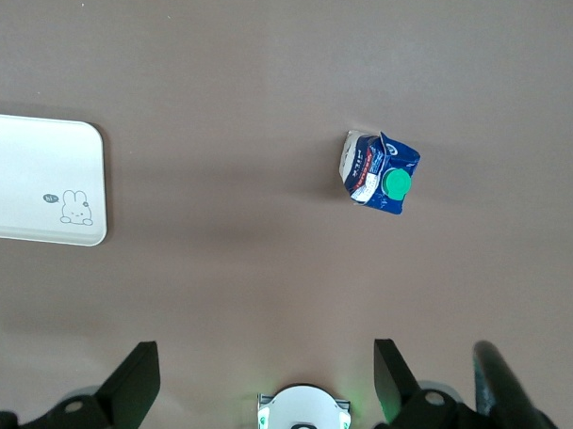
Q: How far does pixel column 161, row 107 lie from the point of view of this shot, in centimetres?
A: Looks like 59.5 centimetres.
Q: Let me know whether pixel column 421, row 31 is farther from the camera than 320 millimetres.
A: Yes.
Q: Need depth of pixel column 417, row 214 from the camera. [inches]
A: I'd estimate 24.3 inches.
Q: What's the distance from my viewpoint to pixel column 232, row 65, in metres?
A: Roughly 0.571 metres from the viewpoint.
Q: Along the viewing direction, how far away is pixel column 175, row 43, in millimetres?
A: The camera is 567 millimetres from pixel column 175, row 43.
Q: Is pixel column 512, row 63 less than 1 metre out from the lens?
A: Yes.
